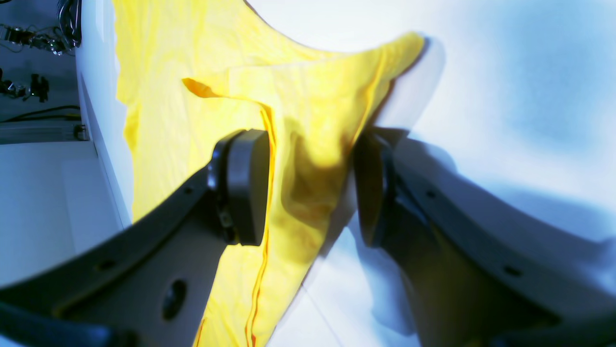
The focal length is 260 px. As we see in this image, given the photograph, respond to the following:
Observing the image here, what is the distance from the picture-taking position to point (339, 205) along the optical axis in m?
0.118

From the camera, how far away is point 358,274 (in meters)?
0.128

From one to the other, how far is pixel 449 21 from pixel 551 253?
0.076m

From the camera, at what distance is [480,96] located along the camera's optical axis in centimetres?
7.9

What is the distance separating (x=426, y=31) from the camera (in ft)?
0.292

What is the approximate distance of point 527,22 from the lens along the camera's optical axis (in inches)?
2.75

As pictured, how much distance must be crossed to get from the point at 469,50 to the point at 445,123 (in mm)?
22

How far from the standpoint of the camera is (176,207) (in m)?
0.072

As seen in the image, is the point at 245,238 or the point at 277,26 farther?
the point at 277,26

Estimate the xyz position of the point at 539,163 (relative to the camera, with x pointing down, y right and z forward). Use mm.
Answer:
(-3, 63, 72)

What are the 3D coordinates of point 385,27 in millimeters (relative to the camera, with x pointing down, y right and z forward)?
(-55, 29, 99)

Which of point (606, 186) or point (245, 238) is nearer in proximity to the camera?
point (606, 186)

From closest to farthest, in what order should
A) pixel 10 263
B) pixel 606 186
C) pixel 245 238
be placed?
pixel 606 186 → pixel 245 238 → pixel 10 263

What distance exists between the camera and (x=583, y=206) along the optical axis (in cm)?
6.8

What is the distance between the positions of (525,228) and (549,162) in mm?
21

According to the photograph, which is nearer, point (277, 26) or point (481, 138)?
point (481, 138)

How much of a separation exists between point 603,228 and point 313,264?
11.0 cm

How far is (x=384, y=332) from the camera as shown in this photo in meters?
0.121

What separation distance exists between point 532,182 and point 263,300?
6.62 inches

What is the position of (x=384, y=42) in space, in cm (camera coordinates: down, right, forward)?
(-5.0, 2.9, 10.0)

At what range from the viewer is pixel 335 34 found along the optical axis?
0.378 ft

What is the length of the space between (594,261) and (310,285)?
0.397ft

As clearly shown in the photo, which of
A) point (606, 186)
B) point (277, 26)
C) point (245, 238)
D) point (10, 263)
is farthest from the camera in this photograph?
point (10, 263)
